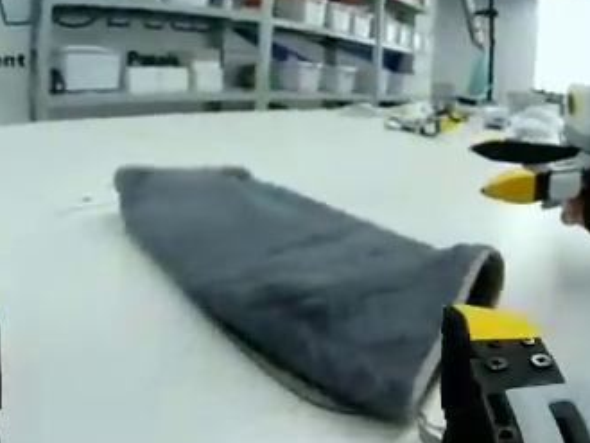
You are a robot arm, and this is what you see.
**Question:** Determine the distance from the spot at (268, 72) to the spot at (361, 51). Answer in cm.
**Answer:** About 175 cm.

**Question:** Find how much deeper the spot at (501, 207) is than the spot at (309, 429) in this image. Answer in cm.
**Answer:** About 35 cm.

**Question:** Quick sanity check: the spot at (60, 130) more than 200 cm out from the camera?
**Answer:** No.

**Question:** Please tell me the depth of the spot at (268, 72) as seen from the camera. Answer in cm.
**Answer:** About 252 cm.

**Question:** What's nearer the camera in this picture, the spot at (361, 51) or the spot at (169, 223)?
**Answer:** The spot at (169, 223).

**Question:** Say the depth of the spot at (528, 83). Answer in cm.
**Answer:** About 455 cm.

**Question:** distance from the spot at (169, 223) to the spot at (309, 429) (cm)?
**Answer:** About 22 cm.

